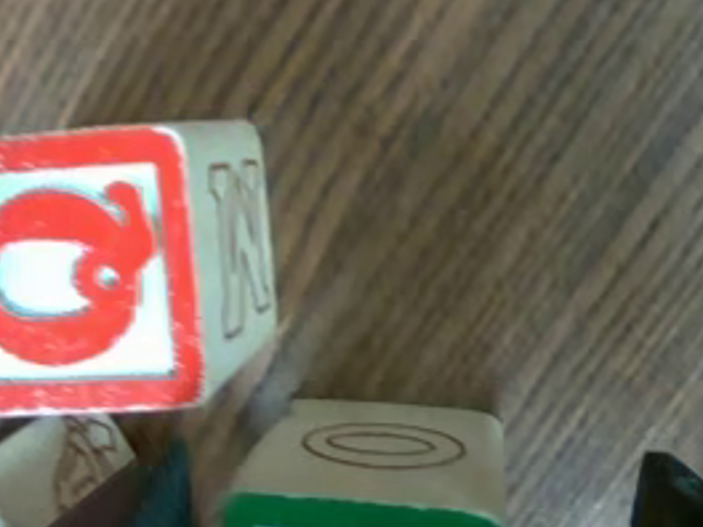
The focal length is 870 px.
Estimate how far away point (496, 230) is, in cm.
11.5
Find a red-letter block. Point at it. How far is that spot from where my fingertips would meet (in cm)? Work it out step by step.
Where the fingertips would meet: at (407, 494), depth ~ 9.5 cm
Red-letter block: at (94, 230), depth ~ 8.9 cm
Forward = object depth - fingertip depth = 8.9 - 9.5 = -0.6 cm
Right of the fingertips ~ -3.2 cm
Down from the fingertips ~ -2.9 cm
Distance = sqrt(forward**2 + right**2 + down**2) = sqrt((-0.6)**2 + (-3.2)**2 + (-2.9)**2) = 4.4 cm
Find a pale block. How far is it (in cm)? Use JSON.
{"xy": [368, 501], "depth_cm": 8.7}
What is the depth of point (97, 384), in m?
0.090
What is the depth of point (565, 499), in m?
0.117
